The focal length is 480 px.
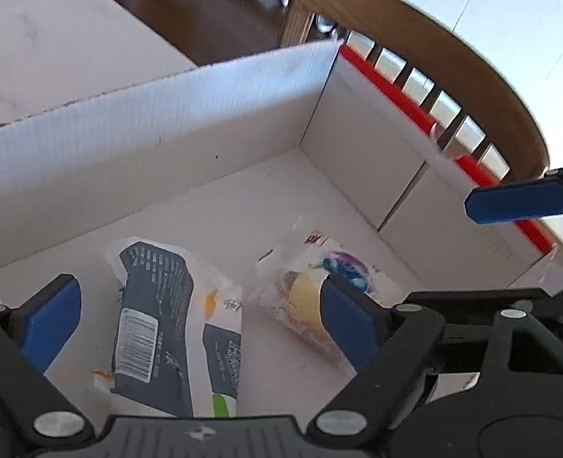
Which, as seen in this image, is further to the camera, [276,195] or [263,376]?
[276,195]

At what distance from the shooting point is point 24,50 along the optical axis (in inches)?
14.95

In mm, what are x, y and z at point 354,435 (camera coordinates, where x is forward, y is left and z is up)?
(63, -11, -29)

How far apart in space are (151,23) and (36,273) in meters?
1.773

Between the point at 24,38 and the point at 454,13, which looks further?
the point at 454,13

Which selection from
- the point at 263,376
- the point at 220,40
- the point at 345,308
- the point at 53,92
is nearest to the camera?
the point at 345,308

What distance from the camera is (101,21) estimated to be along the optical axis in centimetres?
44.0

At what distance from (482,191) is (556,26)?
1.596 meters

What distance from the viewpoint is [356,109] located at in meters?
0.341

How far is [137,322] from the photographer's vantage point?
208mm

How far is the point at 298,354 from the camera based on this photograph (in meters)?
0.292

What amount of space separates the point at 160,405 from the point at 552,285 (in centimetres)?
172.9

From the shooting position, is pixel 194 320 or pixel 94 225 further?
pixel 94 225

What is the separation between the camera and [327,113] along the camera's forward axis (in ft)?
1.198

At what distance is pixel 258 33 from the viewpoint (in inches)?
77.07

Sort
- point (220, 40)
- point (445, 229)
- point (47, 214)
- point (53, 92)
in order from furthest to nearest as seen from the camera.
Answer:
point (220, 40) > point (53, 92) > point (445, 229) > point (47, 214)

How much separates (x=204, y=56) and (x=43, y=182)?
5.396 ft

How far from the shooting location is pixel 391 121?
32.0 cm

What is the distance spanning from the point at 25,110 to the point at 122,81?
0.302 feet

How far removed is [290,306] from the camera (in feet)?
0.950

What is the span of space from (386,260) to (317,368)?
111 mm

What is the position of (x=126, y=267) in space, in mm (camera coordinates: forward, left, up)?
(227, 75, -20)

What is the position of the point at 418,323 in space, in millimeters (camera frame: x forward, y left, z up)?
(100, -30, -21)
